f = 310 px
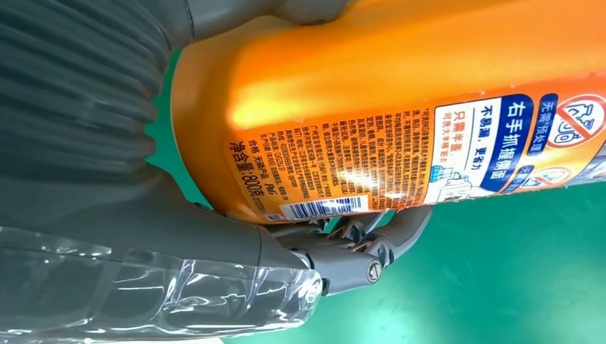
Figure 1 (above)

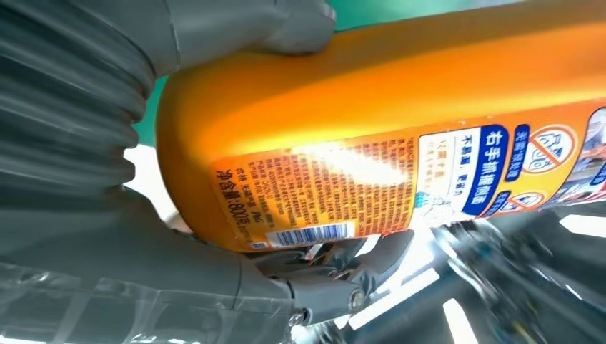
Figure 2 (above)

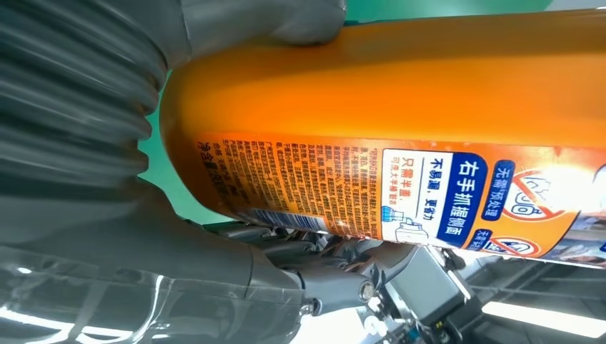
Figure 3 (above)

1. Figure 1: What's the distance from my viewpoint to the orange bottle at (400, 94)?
Depth: 3.3 in.
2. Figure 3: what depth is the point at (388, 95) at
2.9 in from the camera.
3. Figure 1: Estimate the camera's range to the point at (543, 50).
It's about 3.1 in away.
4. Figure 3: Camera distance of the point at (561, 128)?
Its depth is about 2.5 in.
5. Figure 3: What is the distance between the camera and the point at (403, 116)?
The point at (403, 116) sits about 2.8 in away.
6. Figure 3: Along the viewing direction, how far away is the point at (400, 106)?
Somewhere near 2.9 in.
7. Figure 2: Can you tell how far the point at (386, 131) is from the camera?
The camera is 3.1 in from the point at (386, 131).
